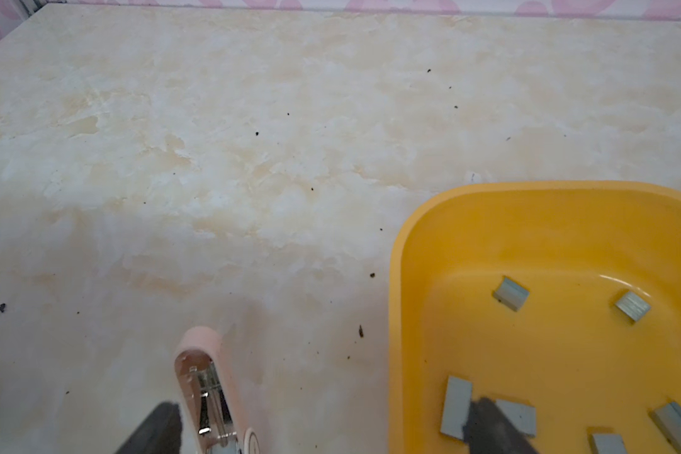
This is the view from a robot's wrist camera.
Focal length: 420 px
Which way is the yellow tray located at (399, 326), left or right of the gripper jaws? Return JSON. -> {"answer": "right"}
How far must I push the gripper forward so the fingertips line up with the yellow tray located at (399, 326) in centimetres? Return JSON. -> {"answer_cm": 7.7}
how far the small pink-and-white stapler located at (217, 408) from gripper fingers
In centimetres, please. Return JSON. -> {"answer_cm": 12.8}
